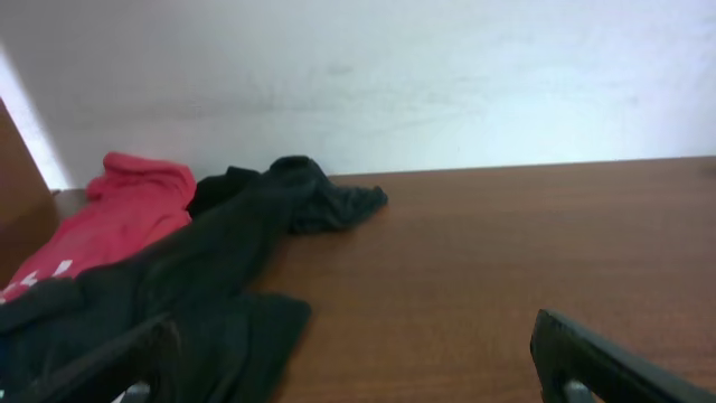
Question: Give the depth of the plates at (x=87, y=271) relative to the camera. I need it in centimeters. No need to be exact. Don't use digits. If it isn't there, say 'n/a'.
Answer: n/a

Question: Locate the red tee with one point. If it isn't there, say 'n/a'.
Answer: (x=113, y=218)

